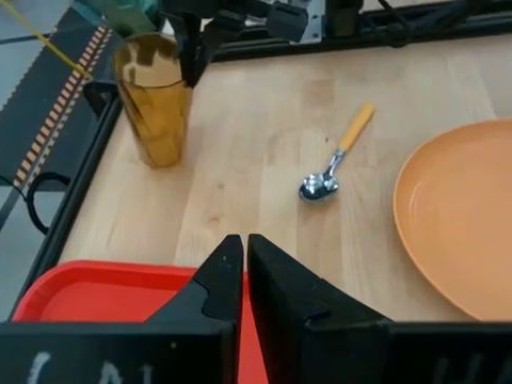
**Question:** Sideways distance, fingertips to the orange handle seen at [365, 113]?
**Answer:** right by 19.6 cm

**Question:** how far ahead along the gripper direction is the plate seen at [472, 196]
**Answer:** 25.7 cm

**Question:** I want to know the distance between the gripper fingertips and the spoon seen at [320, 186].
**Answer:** 32.0 cm

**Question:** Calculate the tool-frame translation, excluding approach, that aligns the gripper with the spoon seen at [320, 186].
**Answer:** right by 11.5 cm, down by 7.3 cm

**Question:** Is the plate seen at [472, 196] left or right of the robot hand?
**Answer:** right

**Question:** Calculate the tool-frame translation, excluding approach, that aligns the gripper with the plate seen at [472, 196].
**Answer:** right by 27.4 cm, down by 7.4 cm

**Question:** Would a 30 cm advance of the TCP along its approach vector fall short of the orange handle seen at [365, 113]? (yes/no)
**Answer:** yes

